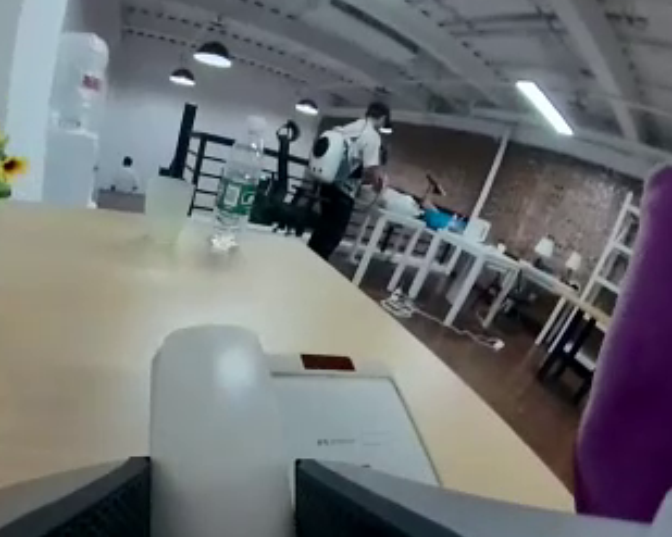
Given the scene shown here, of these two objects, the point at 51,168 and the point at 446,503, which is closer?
the point at 446,503

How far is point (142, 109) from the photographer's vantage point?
4.660m

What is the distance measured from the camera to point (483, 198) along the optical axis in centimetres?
514.4

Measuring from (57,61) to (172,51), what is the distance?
15.620 feet

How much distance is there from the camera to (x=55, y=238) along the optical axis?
0.354 m

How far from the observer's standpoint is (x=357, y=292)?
23.72 inches

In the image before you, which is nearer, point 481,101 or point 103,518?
point 103,518

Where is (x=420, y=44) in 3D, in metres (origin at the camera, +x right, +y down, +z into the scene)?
(1.156, -2.650, 3.785)

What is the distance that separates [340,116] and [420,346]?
255.60 inches

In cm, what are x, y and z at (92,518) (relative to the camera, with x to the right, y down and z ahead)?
(-4.7, 5.3, 4.3)

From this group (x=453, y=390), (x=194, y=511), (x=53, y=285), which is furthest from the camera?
(x=453, y=390)

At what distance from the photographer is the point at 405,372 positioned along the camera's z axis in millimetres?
395

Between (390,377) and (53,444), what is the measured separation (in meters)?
0.224

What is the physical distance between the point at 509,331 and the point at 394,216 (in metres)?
2.289

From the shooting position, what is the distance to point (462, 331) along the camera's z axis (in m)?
3.358

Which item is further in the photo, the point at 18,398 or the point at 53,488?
the point at 18,398

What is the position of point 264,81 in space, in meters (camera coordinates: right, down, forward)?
(-1.104, -3.437, 5.601)

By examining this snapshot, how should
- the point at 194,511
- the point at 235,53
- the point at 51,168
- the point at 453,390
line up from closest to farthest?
1. the point at 194,511
2. the point at 453,390
3. the point at 51,168
4. the point at 235,53

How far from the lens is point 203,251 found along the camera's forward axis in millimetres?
511

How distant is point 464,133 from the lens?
17.885 feet

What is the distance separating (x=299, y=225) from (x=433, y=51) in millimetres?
2890

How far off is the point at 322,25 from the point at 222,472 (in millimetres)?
5246

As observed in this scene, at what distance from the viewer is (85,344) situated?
209mm
